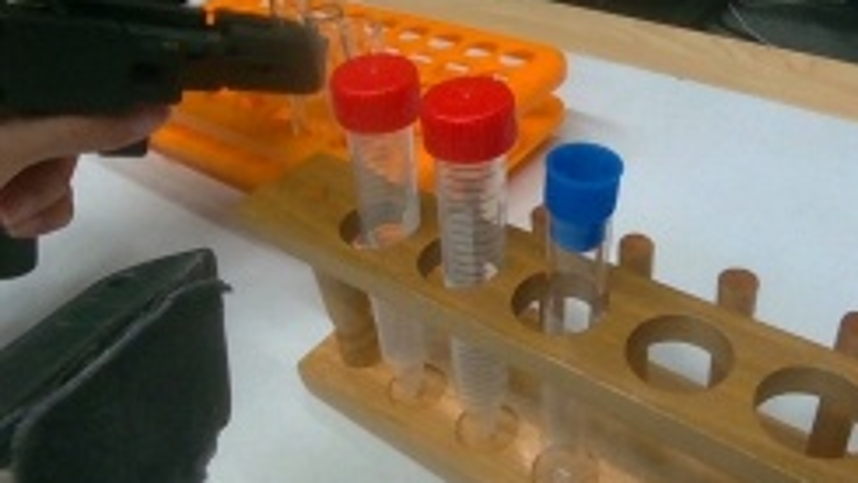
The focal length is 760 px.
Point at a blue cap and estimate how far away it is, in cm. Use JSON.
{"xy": [583, 166], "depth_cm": 15.8}
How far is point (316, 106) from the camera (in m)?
0.311
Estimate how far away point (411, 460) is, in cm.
24.9
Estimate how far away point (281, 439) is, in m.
0.261
